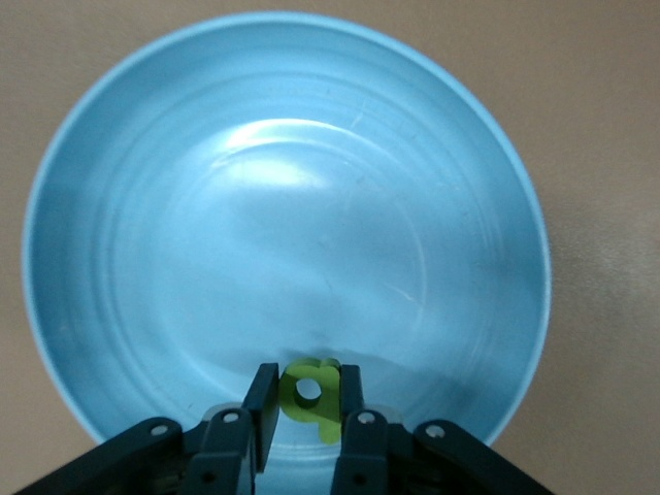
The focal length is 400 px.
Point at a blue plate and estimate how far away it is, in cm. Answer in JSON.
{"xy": [278, 188], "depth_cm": 16.1}
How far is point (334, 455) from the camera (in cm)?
17.4
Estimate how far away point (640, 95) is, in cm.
14.9
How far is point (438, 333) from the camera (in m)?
0.164
